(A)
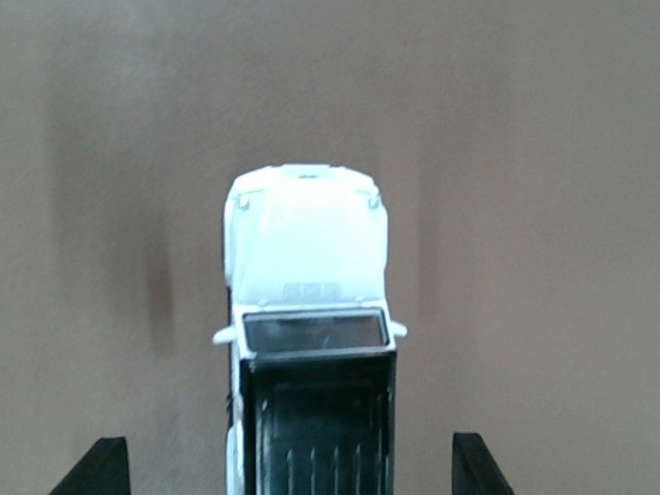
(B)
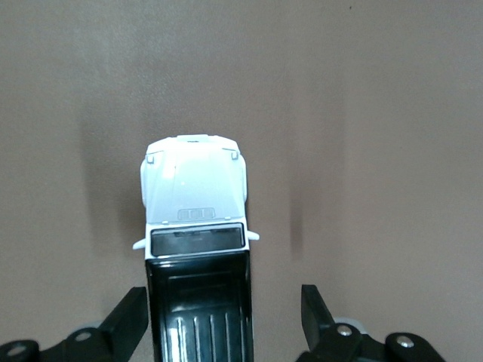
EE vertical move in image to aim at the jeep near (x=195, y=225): up
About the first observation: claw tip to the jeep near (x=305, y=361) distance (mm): 36
